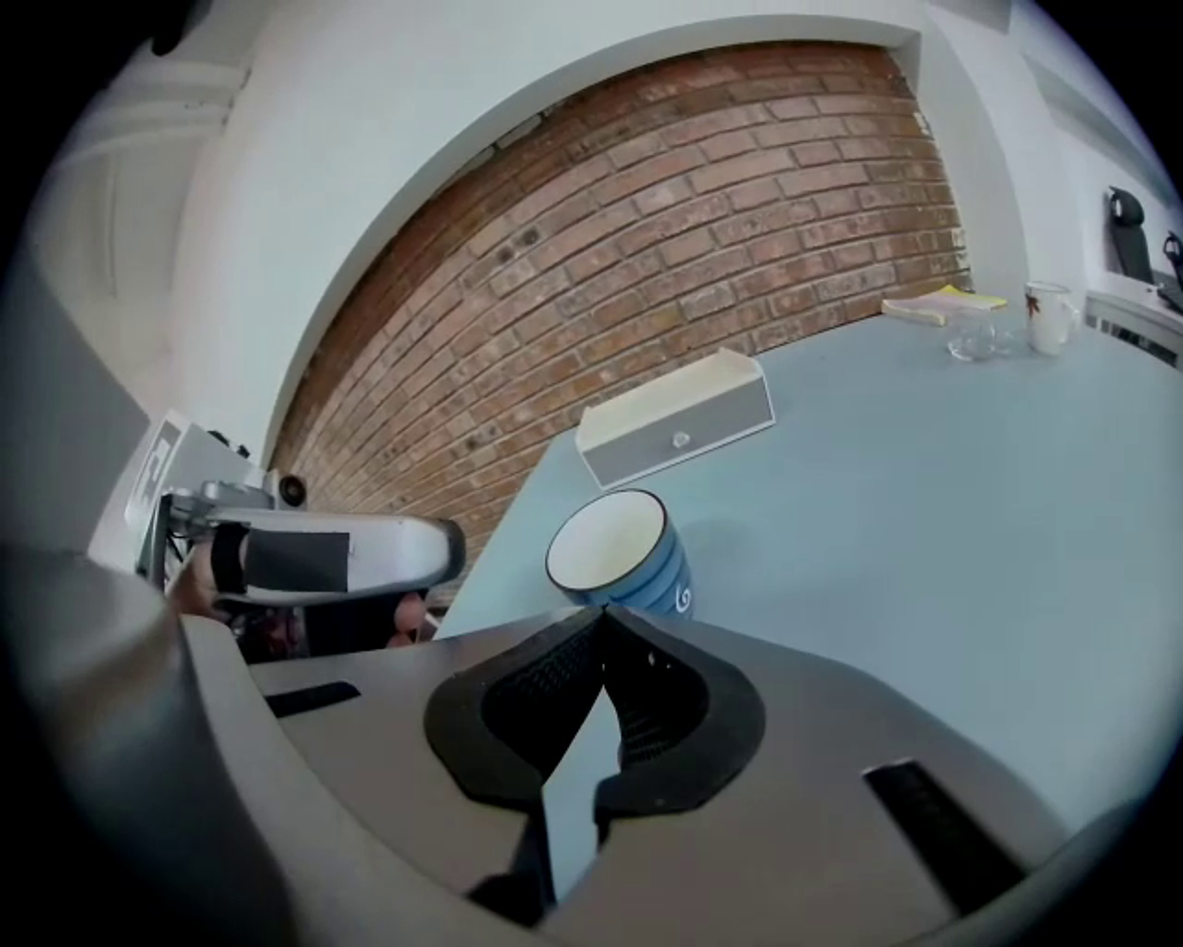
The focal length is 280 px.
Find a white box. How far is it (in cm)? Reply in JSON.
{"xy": [712, 402], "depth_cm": 30.2}
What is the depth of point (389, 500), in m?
1.009
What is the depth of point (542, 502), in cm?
44.0
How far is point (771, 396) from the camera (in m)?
0.369
